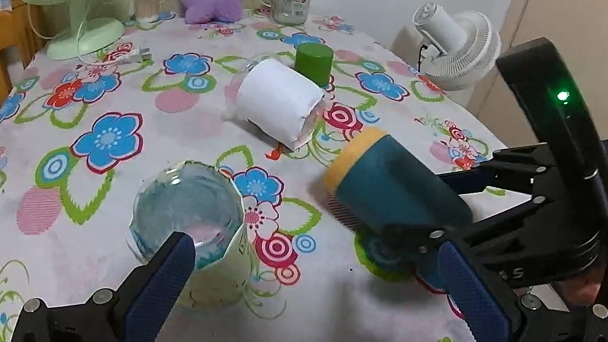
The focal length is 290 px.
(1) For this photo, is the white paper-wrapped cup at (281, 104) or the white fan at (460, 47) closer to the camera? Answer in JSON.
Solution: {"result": "white paper-wrapped cup"}
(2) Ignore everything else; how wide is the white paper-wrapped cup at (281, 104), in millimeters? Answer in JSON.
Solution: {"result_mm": 63}
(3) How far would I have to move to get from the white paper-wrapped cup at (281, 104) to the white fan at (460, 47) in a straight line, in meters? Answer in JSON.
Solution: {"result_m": 0.738}
